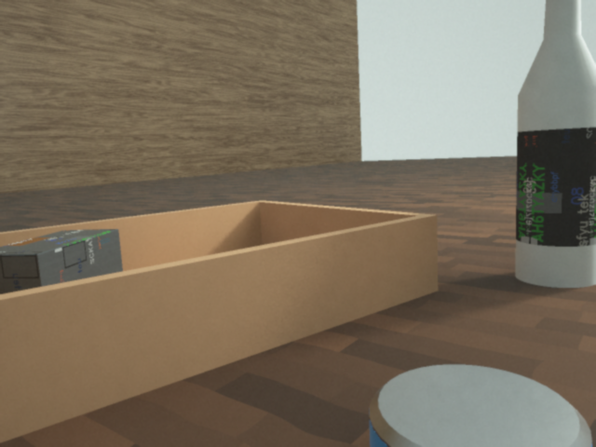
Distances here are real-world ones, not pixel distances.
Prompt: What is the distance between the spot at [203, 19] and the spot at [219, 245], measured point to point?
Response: 3.41 m

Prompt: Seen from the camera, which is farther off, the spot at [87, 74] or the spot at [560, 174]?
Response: The spot at [87, 74]

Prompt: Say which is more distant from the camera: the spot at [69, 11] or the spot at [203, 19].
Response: The spot at [203, 19]

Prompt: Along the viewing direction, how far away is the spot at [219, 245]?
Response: 0.65 m

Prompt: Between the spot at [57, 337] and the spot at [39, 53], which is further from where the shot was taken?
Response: The spot at [39, 53]

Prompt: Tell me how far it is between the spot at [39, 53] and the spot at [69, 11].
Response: 0.33 m

